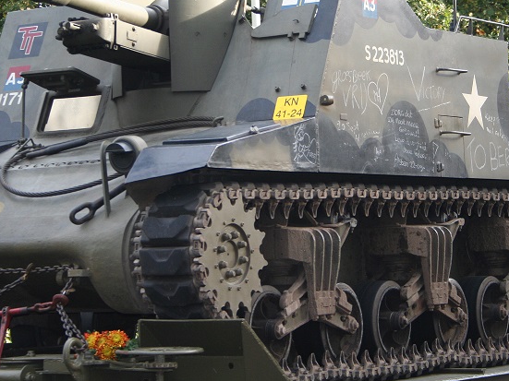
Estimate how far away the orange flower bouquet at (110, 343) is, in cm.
734.0
